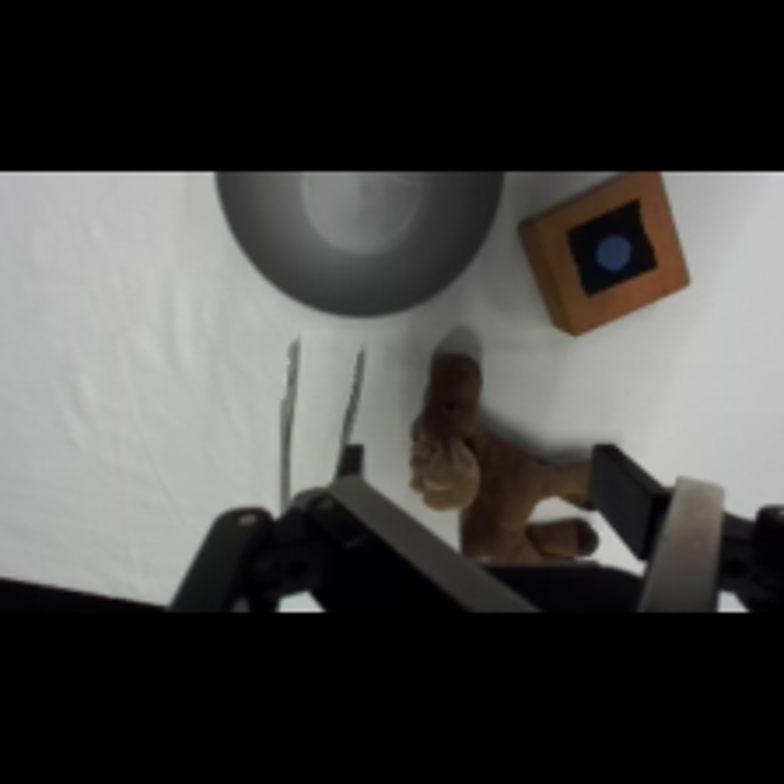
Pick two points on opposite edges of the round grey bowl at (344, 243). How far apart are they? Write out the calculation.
True span ≈ 15.0 cm
Opposite edges: (243, 245), (477, 245)
Span in the image = 477 − 243 = 234 px
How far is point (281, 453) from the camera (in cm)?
37.1
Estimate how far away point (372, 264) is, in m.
0.315
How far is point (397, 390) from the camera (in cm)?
35.4
